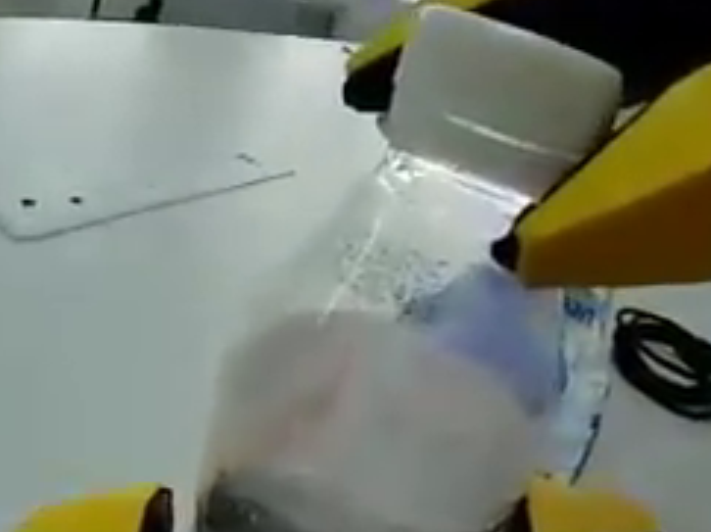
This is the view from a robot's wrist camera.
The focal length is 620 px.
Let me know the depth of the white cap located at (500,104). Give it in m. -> Approximately 0.078 m.
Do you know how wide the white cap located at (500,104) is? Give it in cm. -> Approximately 2.0 cm.
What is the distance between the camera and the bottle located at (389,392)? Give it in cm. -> Approximately 7.8 cm.
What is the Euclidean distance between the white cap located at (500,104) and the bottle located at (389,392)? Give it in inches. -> Approximately 1.6 in.
